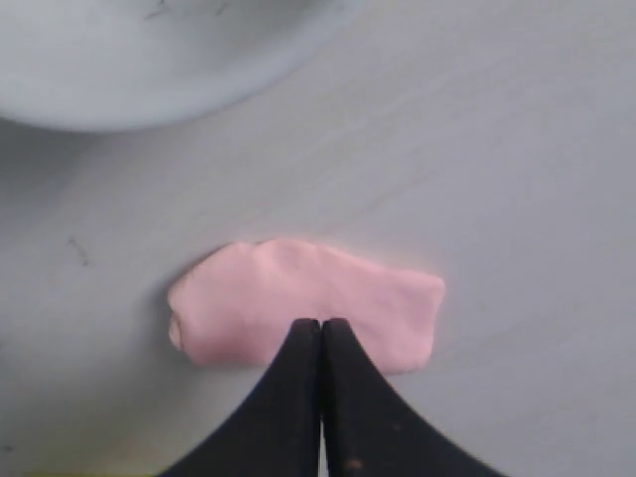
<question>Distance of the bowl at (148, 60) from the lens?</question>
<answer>11 cm</answer>
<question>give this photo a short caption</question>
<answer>gripper over a small pink piece</answer>
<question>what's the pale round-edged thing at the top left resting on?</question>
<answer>a light grey surface</answer>
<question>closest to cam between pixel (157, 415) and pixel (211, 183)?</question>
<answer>Pixel (211, 183)</answer>
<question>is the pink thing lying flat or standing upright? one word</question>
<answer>flat</answer>
